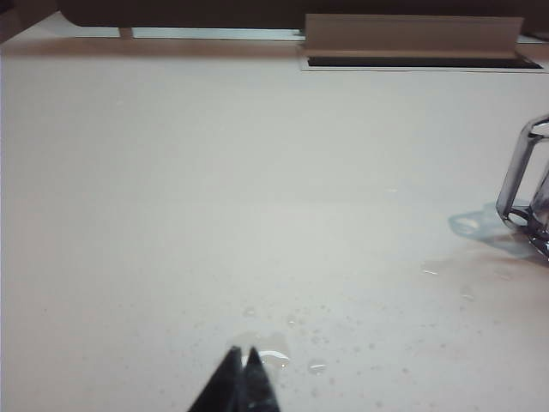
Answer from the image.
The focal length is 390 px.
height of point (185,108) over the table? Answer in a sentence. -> Its height is 0.0 centimetres.
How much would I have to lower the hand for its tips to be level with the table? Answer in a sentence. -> The drop is 11.9 centimetres.
